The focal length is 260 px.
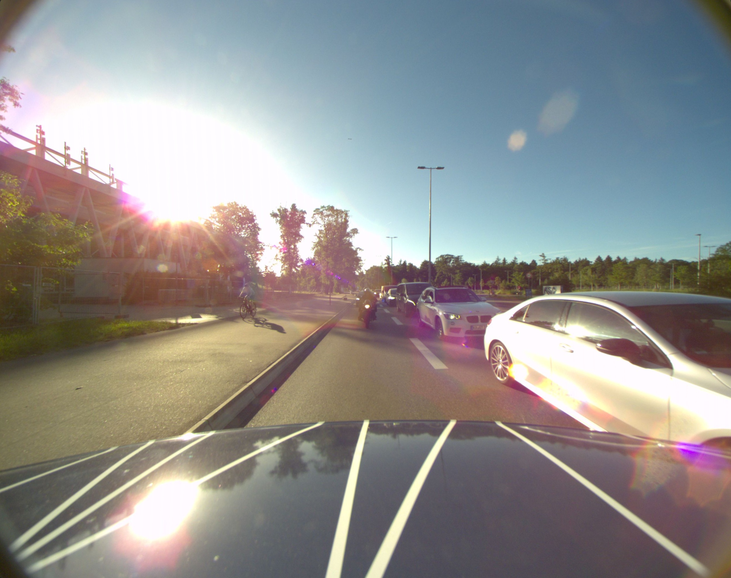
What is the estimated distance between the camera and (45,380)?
14.0 ft

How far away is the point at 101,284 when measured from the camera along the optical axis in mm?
22184

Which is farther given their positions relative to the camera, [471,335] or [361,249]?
[361,249]

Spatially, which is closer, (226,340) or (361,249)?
(226,340)

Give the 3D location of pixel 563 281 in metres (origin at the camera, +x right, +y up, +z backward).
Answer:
(27.49, 1.49, -35.86)

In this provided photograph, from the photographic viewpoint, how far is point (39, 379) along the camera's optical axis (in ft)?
14.2

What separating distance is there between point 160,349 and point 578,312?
8459 mm

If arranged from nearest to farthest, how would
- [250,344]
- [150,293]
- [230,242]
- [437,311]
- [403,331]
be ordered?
[250,344] < [437,311] < [403,331] < [150,293] < [230,242]

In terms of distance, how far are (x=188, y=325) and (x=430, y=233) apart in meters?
19.2

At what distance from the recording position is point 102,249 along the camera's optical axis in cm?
5336

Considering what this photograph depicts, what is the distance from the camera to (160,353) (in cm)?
606

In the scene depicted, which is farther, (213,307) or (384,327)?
(213,307)

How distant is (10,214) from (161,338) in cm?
638

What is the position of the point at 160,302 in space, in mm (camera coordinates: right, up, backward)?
(-16386, -846, -20422)

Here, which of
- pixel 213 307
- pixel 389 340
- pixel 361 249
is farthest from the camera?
pixel 361 249

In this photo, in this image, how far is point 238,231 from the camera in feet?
167

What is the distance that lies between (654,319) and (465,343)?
5.20 metres

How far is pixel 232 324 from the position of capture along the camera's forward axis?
10.8 metres

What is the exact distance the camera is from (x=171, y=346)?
6788mm

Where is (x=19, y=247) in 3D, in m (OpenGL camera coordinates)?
(-11.98, 1.54, -8.85)

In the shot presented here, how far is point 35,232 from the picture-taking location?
33.3ft

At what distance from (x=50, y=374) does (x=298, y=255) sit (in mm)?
53619

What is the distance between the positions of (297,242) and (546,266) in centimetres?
4332
